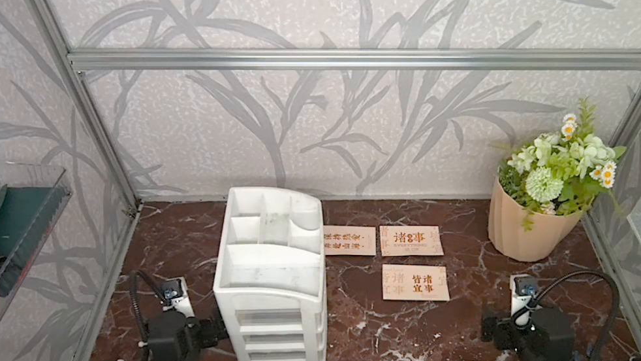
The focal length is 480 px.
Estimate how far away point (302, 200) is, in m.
0.908
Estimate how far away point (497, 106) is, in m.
1.071
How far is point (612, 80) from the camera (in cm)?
102.7
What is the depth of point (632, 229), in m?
0.909
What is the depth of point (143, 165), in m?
1.187
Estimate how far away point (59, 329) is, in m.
0.978
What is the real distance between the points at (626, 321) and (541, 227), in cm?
29.0
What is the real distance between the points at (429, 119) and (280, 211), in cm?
43.0
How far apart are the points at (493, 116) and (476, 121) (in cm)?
3.7
